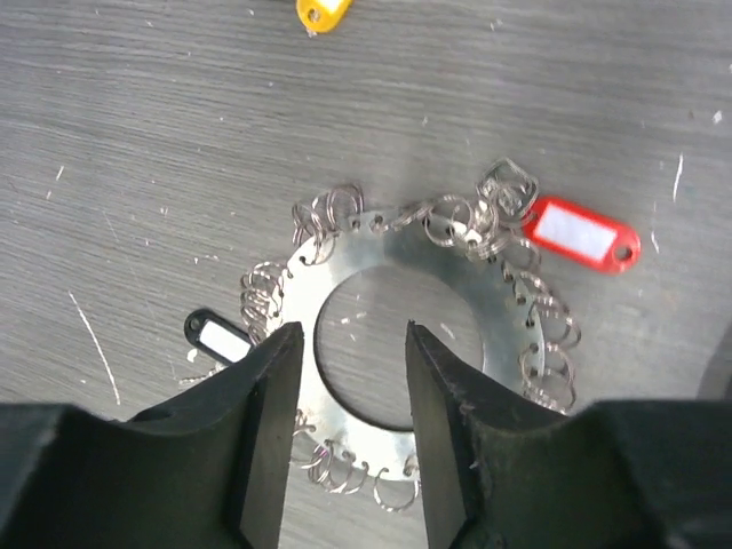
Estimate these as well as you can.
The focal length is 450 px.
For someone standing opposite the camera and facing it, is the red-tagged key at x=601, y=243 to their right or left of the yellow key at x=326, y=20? left
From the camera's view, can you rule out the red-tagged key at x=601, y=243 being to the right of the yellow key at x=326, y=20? no
